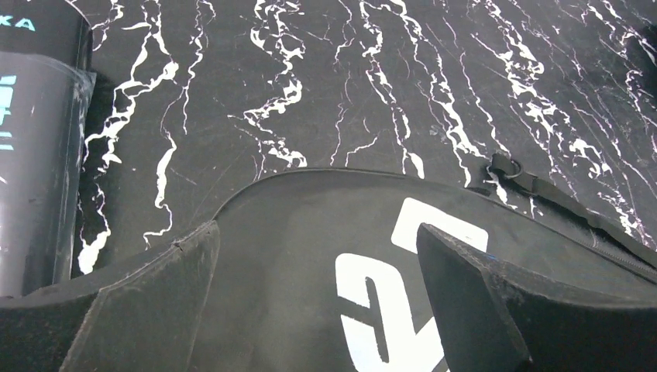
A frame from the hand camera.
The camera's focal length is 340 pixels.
Operator: Which is the more faraway one, the tube at x=36, y=170 or the surface at x=559, y=223? Tell me briefly.
Robot: The surface at x=559, y=223, by depth.
Operator: Distance from camera to the surface at x=593, y=196 minus distance to the surface at x=261, y=317: what is it? No need to be exact. Tell me briefly.
Robot: The surface at x=593, y=196 is farther by 11 cm.
Operator: Can you tell how far the surface at x=238, y=280 is from the camera? No need to be exact. Tell me briefly.
Robot: 19 cm or so.
Operator: What is the distance between the camera and the surface at x=439, y=136? No need to be exact. Tell me briefly.
Robot: 30 cm from the camera.
Operator: What depth would a depth sensor at the camera report for the surface at x=459, y=30? No need to be exact. Tell me briefly.
Robot: The camera is 39 cm from the surface at x=459, y=30.
Operator: What's the camera depth reading for the surface at x=482, y=43? No need to be exact. Tell me briefly.
Robot: Somewhere near 38 cm.
Operator: Compute the norm of the vector from the surface at x=482, y=43 to the tube at x=36, y=170. No need to be exact. Tell me briefly.
Robot: ~42 cm
